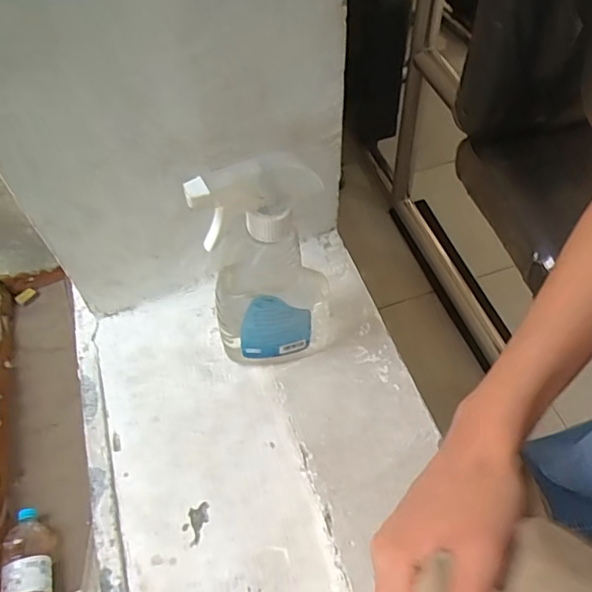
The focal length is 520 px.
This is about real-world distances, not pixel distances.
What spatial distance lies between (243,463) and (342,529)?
0.313 feet

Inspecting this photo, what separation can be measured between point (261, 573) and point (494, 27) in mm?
658

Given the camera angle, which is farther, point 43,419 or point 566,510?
point 43,419

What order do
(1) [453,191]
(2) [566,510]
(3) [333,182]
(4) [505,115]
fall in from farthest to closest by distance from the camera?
(1) [453,191], (4) [505,115], (2) [566,510], (3) [333,182]

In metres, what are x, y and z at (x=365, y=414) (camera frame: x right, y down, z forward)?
(0.061, 0.104, 0.460)

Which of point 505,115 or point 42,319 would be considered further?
point 42,319

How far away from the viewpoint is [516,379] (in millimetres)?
275

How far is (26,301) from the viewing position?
144.4 cm

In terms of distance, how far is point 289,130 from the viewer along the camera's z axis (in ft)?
1.485

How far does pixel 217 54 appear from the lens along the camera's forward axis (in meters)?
0.372

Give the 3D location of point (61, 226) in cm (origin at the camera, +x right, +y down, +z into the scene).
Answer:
(-19.1, -5.6, 42.7)

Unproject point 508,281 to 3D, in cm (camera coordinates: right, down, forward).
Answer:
(53.0, -3.7, 130.3)

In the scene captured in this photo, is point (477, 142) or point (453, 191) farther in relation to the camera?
point (453, 191)

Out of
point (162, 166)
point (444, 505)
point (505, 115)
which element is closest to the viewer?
point (444, 505)

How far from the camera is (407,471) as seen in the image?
42.9cm

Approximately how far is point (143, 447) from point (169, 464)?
29mm

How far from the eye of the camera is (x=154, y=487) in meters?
0.434

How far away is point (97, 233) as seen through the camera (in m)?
0.446

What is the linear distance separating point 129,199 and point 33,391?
0.996m

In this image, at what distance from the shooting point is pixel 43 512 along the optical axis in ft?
3.484

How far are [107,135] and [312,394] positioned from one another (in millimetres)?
270

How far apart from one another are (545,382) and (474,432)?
4.5 cm

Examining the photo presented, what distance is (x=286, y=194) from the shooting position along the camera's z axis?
339 mm
